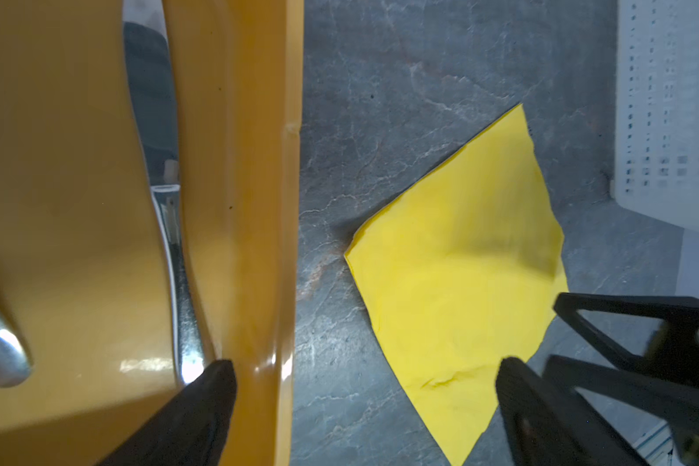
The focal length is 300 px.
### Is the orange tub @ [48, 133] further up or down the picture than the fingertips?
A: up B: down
A

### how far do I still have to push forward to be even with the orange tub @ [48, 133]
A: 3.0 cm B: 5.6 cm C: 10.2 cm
B

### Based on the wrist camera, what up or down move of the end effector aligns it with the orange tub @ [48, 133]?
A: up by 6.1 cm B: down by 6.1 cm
A

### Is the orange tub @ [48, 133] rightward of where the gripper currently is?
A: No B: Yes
A

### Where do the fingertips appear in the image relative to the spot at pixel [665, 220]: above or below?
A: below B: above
A

